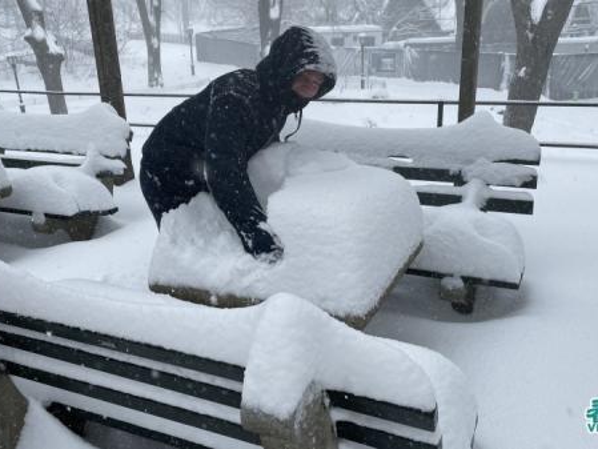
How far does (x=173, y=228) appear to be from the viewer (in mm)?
2976

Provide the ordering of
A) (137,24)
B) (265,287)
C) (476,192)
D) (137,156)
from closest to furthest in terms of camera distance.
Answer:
1. (265,287)
2. (476,192)
3. (137,156)
4. (137,24)

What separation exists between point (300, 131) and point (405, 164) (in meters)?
0.87

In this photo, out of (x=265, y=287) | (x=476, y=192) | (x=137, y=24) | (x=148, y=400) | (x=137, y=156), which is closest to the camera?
(x=148, y=400)

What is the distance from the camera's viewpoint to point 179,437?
192 centimetres

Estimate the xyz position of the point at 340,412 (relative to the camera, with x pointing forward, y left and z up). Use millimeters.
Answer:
(1467, -104, -473)

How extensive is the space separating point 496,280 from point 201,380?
2283mm

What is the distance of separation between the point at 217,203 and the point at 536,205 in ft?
13.1

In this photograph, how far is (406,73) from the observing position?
30551 millimetres

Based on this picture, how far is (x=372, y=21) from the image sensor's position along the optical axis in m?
41.8

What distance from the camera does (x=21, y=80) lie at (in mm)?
33539

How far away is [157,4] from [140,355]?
26.2m

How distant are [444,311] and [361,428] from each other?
7.51 feet

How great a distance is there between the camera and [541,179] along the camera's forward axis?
6599 mm

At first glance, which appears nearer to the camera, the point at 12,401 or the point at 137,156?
the point at 12,401

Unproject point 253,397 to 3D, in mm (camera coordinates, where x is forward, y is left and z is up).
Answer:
(1237, 96, -368)

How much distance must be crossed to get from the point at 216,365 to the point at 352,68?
31.8 meters

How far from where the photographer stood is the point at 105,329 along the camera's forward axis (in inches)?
63.4

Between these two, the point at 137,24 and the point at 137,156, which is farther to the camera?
the point at 137,24

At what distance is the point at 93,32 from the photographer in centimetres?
634

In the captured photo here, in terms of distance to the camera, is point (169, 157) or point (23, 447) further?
point (169, 157)

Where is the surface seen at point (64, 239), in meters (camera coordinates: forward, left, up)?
(5.32, 2.15, -0.13)

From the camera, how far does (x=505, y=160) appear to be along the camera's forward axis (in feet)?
13.4
